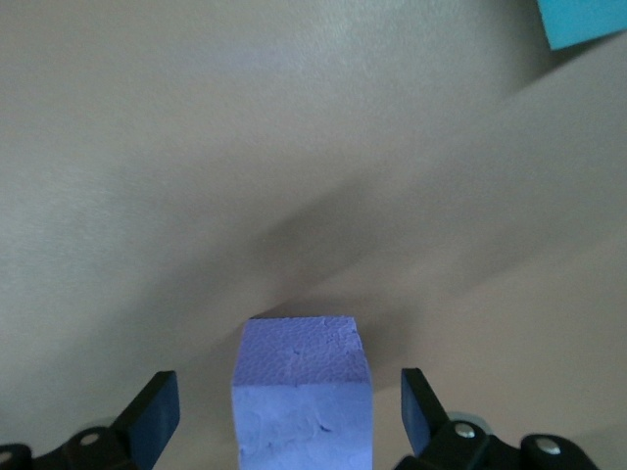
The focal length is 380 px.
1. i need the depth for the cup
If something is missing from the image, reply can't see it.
can't see it
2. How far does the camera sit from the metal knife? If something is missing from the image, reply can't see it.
can't see it
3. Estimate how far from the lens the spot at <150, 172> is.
Approx. 18.3 cm
